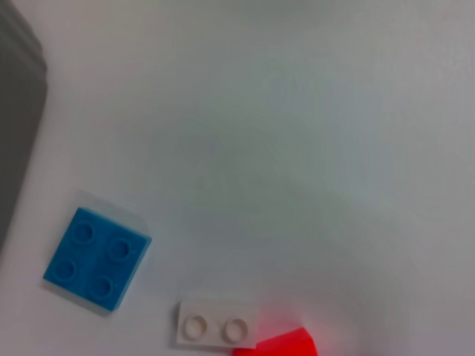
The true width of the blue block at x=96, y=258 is 3cm.
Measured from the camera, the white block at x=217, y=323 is 18cm away.
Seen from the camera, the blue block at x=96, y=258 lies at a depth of 18cm.
